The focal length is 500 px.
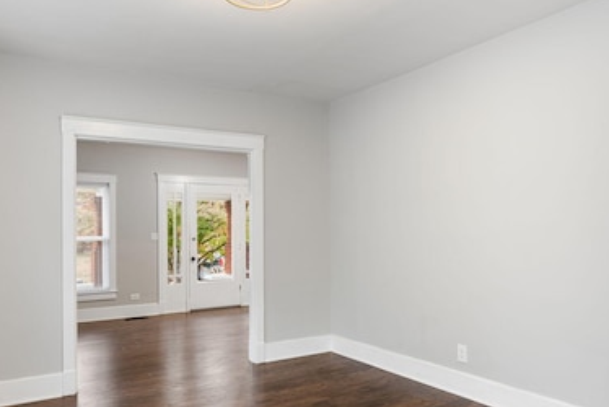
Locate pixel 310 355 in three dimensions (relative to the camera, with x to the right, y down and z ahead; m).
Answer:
(0.06, 1.58, 5.04)

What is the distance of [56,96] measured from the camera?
4.03m

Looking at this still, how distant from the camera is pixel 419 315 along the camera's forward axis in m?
4.22

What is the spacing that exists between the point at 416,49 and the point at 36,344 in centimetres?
372

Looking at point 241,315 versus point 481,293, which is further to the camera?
point 241,315

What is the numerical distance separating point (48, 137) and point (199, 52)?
138 centimetres

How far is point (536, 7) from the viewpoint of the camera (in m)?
3.17

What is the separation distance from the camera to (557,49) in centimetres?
325

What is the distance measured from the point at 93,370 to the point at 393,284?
294 centimetres

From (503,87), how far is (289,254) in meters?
2.55

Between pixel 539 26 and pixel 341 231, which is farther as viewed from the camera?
pixel 341 231

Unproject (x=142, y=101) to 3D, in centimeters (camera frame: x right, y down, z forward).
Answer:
(-140, -87, 438)

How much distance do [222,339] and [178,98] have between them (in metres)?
2.95

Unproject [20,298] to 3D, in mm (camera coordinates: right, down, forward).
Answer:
(-2193, 743, 3798)

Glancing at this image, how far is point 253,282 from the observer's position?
16.2 ft

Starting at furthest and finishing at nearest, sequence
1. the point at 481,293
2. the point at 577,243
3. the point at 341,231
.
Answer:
the point at 341,231, the point at 481,293, the point at 577,243

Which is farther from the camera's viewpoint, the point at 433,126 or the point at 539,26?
the point at 433,126

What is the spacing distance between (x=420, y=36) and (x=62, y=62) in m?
2.80

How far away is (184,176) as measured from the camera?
816 centimetres

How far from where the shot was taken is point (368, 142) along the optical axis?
15.9 feet

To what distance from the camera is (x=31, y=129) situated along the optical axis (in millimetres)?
3924

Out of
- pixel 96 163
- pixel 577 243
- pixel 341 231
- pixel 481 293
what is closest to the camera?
pixel 577 243

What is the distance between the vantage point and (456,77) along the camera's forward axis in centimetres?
395
